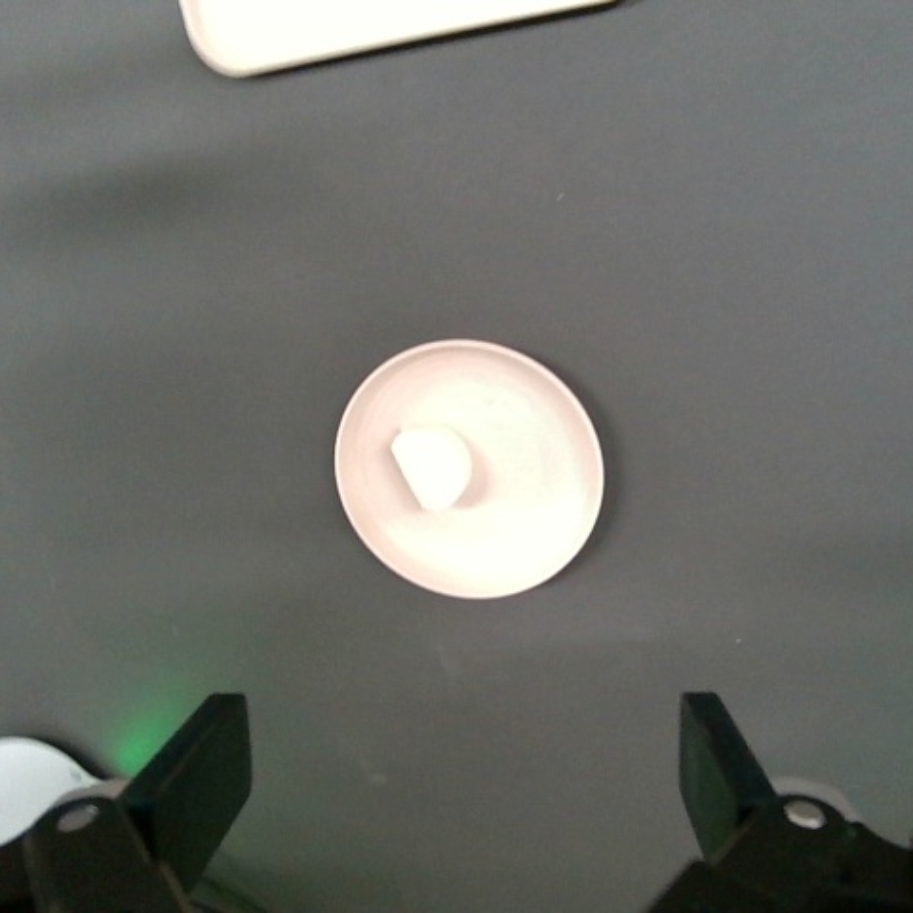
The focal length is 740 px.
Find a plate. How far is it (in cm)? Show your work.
Pixel: (535, 499)
Edge pixels: (335, 469), (603, 469)
Size in the image = 603 - 335 = 268 px
Actual size ≈ 20.0 cm
Distance from the camera = focal length · actual size / size in the image = 740 · 20.0 / 268 = 55.2 cm
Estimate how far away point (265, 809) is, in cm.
70.1
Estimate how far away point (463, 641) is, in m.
0.609
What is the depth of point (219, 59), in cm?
48.3
